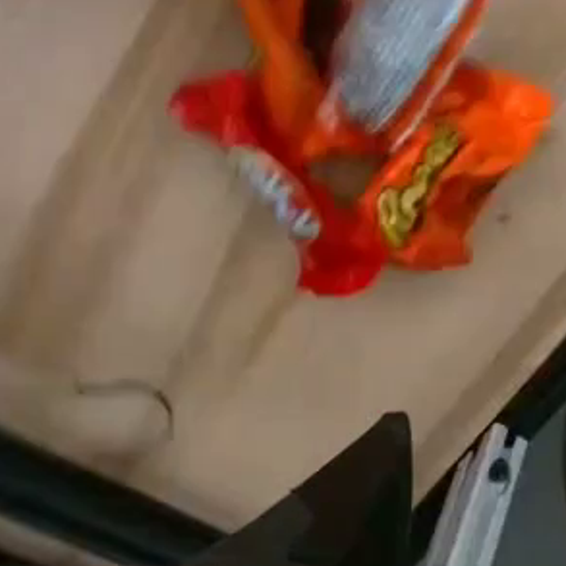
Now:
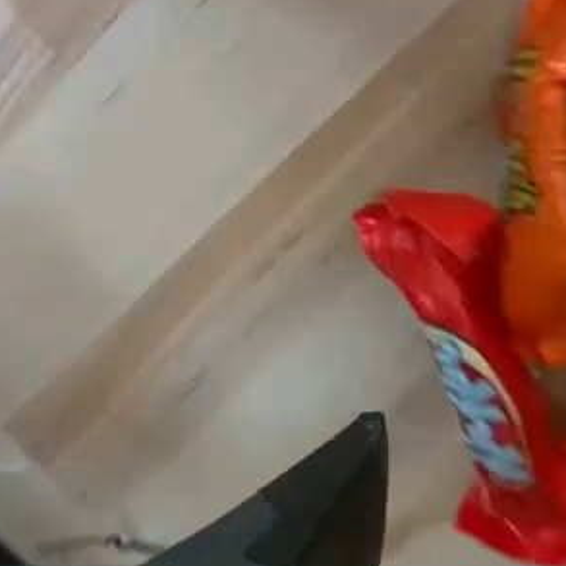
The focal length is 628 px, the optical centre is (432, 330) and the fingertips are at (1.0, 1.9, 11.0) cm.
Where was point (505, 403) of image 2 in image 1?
[291, 179]
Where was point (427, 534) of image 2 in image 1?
[295, 307]
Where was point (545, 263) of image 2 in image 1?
[287, 92]
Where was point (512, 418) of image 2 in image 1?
[298, 187]
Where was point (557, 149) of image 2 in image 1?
[266, 25]
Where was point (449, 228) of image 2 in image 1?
[223, 87]
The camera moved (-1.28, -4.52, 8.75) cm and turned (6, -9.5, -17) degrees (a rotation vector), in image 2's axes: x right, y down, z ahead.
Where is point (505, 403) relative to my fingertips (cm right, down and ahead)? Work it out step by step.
Same point in image 1: (291, 179)
Lens distortion: small
With the camera's turn undone = (291, 179) rotated by (-6, 9.5, 17) degrees = (436, 230)
Parallax in y = 230 − 403 = -173 px
Pixels from centre = 230 − 330 = -100 px
Depth = (focal length × move down − pixels from centre × move ahead) / parallax = (628 × (-4.52) − (-100) × 8.75) / (-173) = (-2838.56 − (-875)) / (-173) = -1963.56 / (-173) = 11.4 cm
Right of the camera = (x − centre x) × depth / focal length = (505 − 432) × 11.4 / 628 = 1.3 cm
Down from the camera = (y − centre y) × depth / focal length = (403 − 330) × 11.4 / 628 = 1.3 cm
From the fingertips = (right, down, depth) − fingertips = (1.3, 1.3, 11.4) − (1.0, 1.9, 11.0) = (0.3, -0.6, 0.4) cm
If I closed now, would that point be between the fingertips? maybe
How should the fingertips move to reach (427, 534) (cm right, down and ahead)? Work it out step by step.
Same point in image 1: (295, 307)
Lens distortion: small
With the camera's turn undone = (295, 307) rotated by (-6, 9.5, 17) degrees = (403, 349)
Parallax in y = 349 − 534 = -185 px
Pixels from centre = 349 − 330 = 19 px
Depth = (focal length × move down − pixels from centre × move ahead) / parallax = (628 × (-4.52) − 19 × 8.75) / (-185) = (-2838.56 − 166.25) / (-185) = -3004.81 / (-185) = 16.2 cm
Right of the camera = (x − centre x) × depth / focal length = (427 − 432) × 16.2 / 628 = -0.1 cm
Down from the camera = (y − centre y) × depth / focal length = (534 − 330) × 16.2 / 628 = 5.3 cm
From the fingertips = (right, down, depth) − fingertips = (-0.1, 5.3, 16.2) − (1.0, 1.9, 11.0) = (-1.1, 3.4, 5.2) cm
If I closed now, would that point be between the fingertips? no
